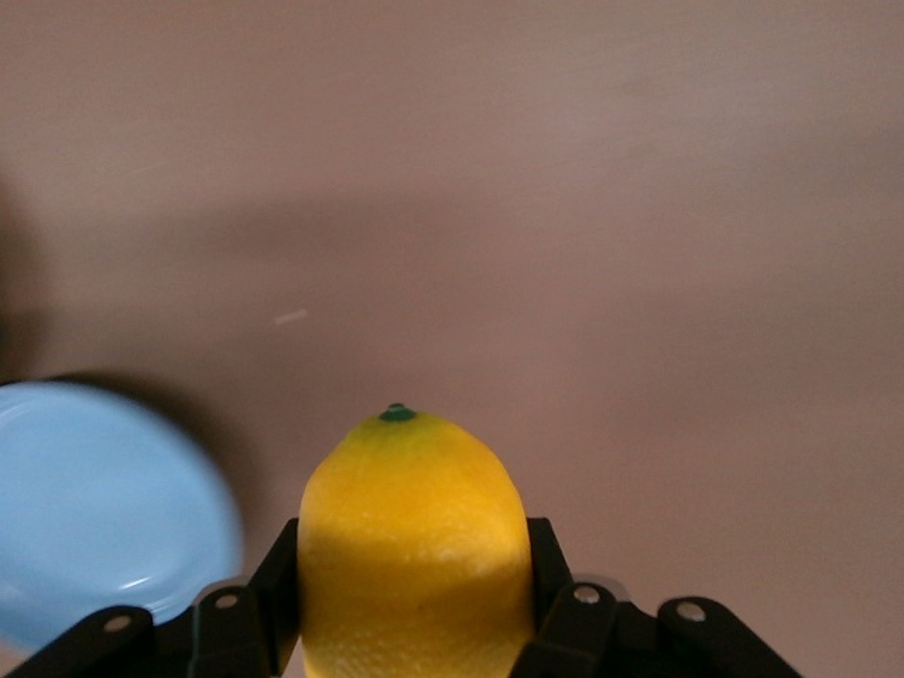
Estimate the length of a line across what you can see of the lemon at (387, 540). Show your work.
Actual size ≈ 5.3 cm
Edge pixels: (298, 540), (528, 540)
Apparent size = 528 − 298 = 230 px
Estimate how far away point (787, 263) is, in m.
0.307
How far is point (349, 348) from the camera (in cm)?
31.8
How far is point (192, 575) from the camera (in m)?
0.346
